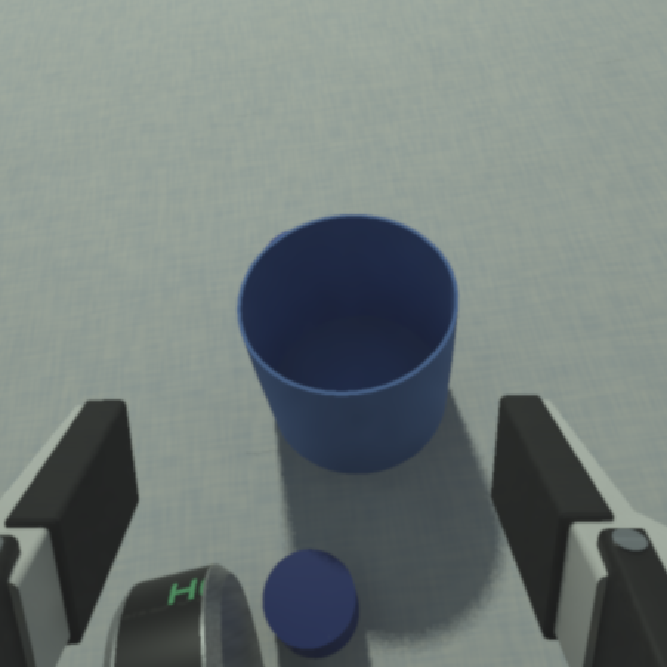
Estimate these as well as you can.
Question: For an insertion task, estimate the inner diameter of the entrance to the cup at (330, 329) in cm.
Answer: 8

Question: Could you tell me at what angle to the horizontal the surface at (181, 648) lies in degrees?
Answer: 13

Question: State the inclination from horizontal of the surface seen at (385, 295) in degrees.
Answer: 89

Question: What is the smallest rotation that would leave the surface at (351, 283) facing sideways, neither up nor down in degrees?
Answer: 1

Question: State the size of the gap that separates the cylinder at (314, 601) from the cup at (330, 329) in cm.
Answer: 4

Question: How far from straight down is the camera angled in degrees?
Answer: 33

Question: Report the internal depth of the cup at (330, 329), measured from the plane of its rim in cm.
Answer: 7

